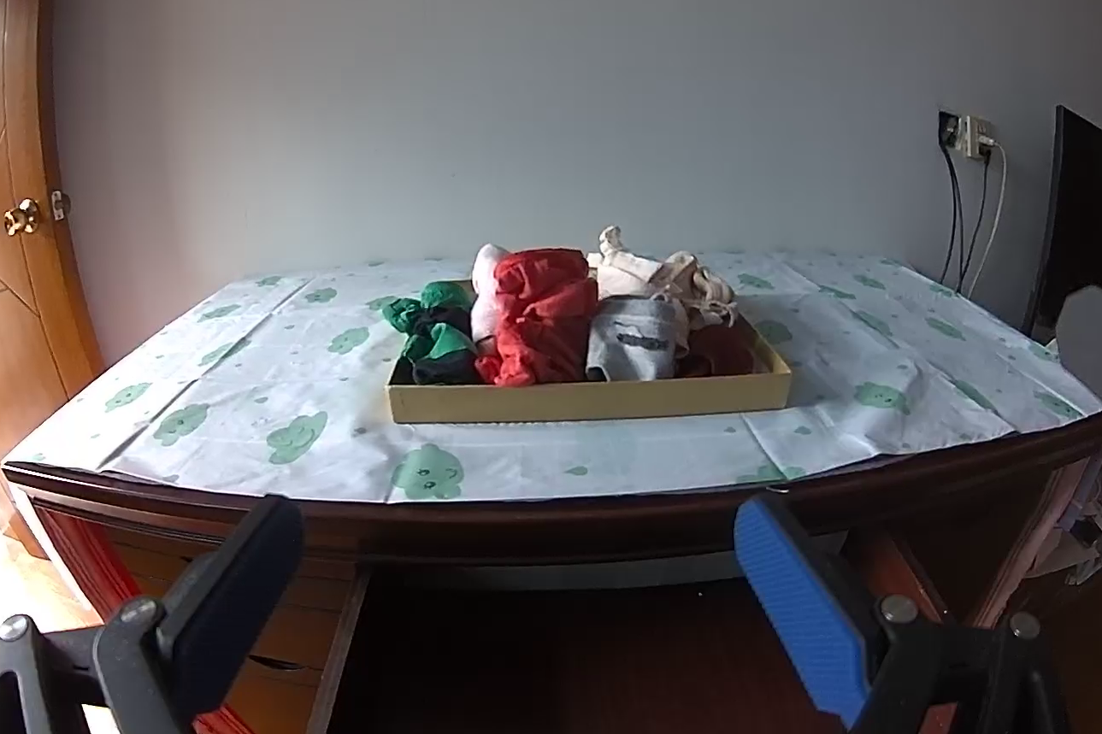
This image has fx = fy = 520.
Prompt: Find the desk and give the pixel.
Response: (617,518)

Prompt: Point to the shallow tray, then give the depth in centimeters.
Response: (586,399), 36.9 cm

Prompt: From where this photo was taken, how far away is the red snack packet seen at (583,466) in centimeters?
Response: not found

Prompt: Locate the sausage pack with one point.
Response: no sausage pack in view

